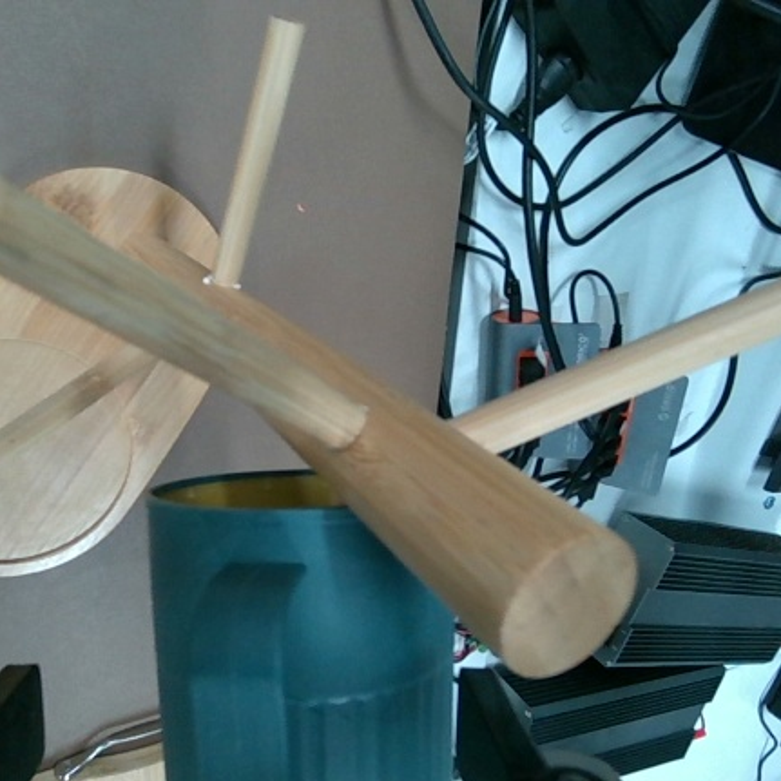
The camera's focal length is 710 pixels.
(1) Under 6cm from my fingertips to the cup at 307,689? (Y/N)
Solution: Y
